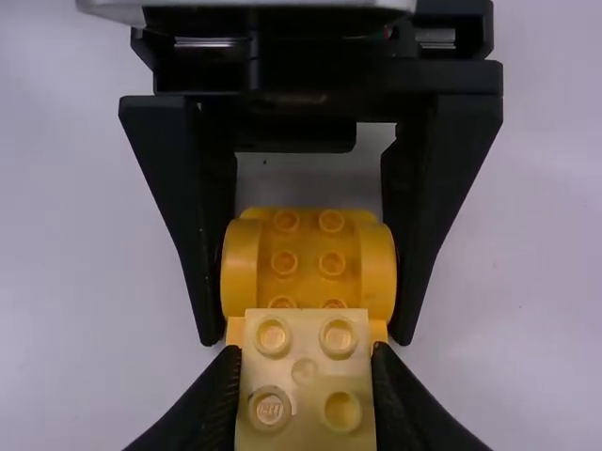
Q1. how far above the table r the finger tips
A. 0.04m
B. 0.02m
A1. A

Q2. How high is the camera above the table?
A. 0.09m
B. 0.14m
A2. B

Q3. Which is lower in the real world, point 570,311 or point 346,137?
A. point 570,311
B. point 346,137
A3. A

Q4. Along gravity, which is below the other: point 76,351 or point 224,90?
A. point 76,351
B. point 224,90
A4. A

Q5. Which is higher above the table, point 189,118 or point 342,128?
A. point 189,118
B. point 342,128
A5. A

